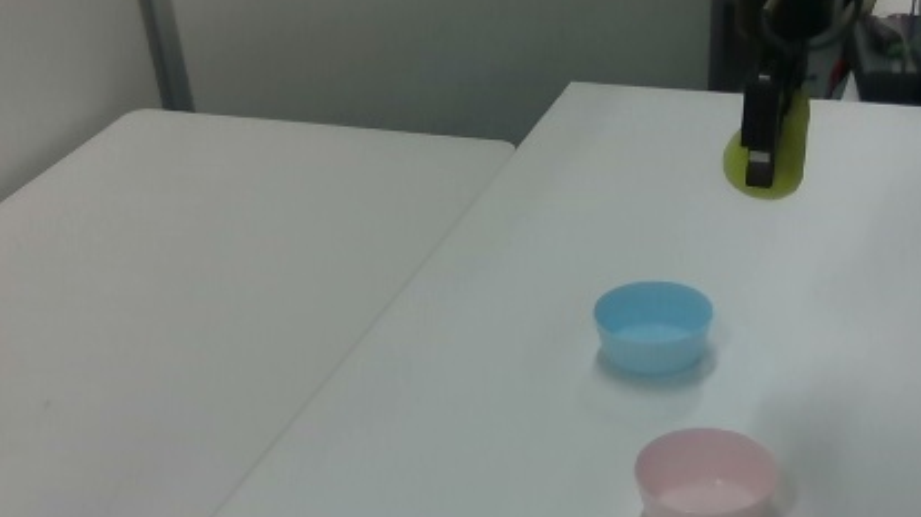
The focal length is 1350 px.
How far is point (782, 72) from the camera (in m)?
1.049
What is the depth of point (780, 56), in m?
1.044
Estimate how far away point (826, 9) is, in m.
1.033
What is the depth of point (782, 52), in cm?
104.2
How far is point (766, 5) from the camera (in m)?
1.024
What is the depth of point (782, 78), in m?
1.053
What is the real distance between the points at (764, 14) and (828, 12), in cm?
5.3
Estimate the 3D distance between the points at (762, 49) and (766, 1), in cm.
3.8
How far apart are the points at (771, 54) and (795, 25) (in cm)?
2.8
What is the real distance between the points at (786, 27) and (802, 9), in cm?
1.7
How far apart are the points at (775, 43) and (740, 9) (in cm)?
3.9
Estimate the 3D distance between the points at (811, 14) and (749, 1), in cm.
4.8
